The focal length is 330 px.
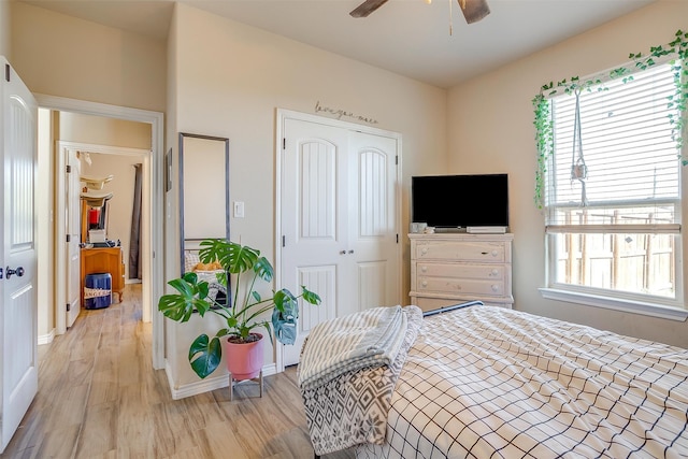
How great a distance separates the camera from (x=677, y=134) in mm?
2244

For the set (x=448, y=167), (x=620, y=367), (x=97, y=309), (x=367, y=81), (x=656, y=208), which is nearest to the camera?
(x=620, y=367)

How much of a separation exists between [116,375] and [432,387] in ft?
8.97

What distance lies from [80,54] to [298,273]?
2.35 meters

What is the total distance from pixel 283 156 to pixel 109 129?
8.18ft

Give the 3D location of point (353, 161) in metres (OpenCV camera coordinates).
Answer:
(0.09, -0.65, 3.17)

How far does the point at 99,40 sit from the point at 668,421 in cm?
378

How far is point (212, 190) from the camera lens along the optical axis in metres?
2.44

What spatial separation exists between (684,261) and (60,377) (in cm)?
465

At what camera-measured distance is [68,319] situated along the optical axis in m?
3.82

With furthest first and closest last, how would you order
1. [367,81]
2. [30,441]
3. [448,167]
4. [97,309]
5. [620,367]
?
[97,309] → [448,167] → [367,81] → [30,441] → [620,367]

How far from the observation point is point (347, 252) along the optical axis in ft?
10.3

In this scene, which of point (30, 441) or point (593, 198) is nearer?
point (30, 441)

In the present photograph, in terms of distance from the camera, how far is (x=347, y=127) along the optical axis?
3.13 meters

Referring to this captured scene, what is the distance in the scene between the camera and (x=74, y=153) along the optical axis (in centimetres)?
408

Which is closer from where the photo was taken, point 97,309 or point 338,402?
point 338,402

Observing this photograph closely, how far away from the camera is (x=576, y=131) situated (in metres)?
2.77

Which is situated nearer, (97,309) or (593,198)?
(593,198)

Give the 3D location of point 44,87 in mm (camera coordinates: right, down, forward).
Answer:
(-2153, -1020, 2373)

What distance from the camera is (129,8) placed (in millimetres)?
2363

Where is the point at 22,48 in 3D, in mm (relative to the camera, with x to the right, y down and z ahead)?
(-2254, -1264, 2311)

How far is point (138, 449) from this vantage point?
5.76ft

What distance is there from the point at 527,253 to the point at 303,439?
253 centimetres
